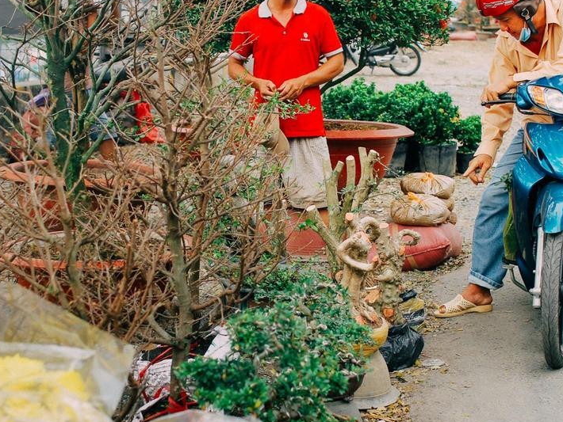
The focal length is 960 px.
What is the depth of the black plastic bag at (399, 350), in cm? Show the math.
Endpoints: (382, 355), (423, 336)
Actual size ~ 21.8 cm
Size in pixels = sqrt((423 - 382)**2 + (355 - 336)**2) = 45 px
Distance = focal length * actual size / size in pixels = 960 * 21.8 / 45 = 465.1 cm
